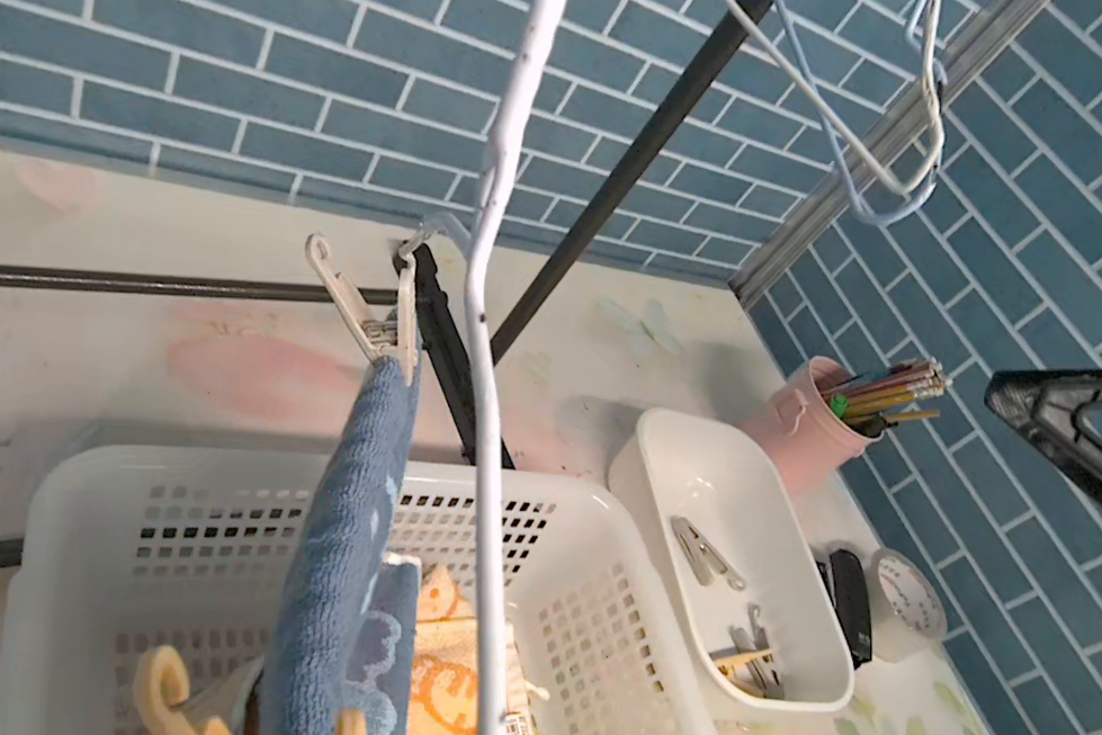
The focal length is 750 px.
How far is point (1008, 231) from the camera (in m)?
0.793
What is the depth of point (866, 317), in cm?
91.1
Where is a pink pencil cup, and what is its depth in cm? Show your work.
Position in the image: (804, 437)
Endpoints: (784, 386), (843, 464)
Size in pixels = sqrt((843 - 784)^2 + (464 - 386)^2) = 98 px
Actual size: about 8.9 cm
Depth = focal length * actual size / size in pixels = 750 * 8.9 / 98 = 68.1 cm
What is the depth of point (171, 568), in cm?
40.5
